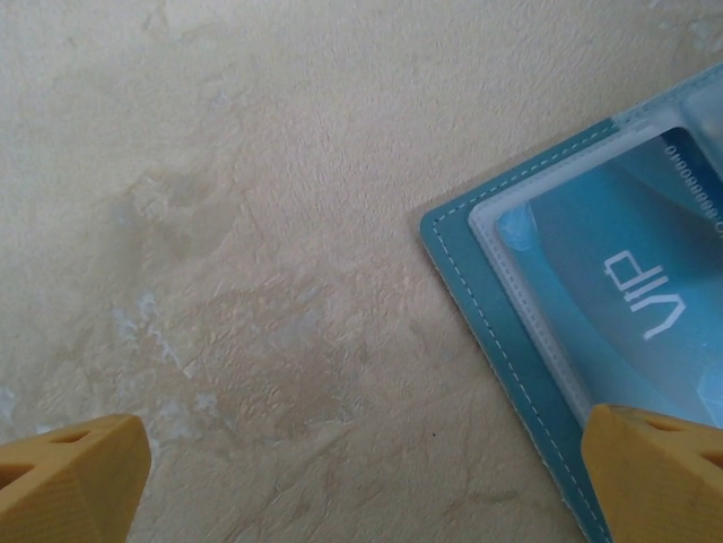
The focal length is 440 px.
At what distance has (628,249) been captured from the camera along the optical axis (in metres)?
0.11

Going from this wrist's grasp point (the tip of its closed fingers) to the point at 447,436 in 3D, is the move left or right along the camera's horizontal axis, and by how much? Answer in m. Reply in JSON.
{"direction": "right", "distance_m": 0.022}

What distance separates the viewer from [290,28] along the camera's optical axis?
0.434 feet

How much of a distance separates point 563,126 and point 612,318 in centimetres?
5.4

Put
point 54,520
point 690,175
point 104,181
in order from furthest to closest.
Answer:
point 104,181
point 690,175
point 54,520

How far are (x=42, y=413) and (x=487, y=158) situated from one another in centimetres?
14.3

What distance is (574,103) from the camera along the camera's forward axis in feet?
0.40

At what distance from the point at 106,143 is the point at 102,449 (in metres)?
0.09

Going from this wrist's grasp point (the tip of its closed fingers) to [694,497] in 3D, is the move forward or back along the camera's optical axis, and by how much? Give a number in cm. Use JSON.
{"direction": "back", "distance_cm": 2.9}

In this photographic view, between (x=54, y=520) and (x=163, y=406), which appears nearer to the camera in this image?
(x=54, y=520)

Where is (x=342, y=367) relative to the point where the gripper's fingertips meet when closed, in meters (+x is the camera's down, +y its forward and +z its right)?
(-0.008, 0.023, -0.005)

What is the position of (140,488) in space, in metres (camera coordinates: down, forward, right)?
(0.047, 0.093, -0.046)

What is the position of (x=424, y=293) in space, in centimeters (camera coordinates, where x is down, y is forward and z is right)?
(0.7, 11.8, 1.8)

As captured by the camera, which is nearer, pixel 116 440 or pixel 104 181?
pixel 116 440

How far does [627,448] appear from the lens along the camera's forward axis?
79mm

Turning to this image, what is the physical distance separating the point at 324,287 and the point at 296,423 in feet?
0.12

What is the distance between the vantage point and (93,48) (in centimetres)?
13.7

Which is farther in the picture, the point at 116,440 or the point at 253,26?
the point at 253,26

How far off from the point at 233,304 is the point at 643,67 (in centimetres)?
13.1

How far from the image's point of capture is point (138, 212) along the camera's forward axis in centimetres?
12.8

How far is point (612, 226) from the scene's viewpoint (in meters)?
0.11

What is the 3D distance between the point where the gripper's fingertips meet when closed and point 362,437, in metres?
0.02

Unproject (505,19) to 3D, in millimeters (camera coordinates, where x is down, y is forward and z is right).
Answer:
(-72, 127, 43)

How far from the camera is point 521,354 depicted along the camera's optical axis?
10.8cm

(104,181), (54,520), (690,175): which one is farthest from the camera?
(104,181)

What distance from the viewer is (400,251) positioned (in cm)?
12.0
